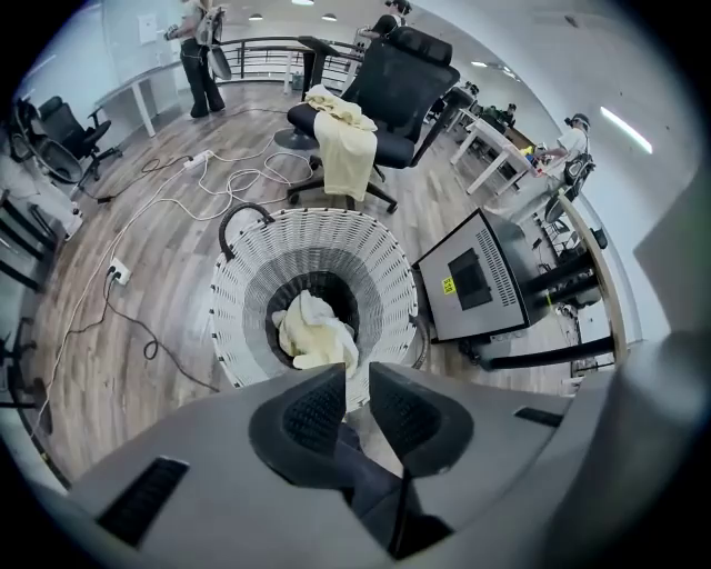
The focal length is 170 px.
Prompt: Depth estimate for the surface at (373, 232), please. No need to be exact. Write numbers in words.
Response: forty-five centimetres

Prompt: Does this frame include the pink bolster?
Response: nope

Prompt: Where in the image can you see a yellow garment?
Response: (339, 138)

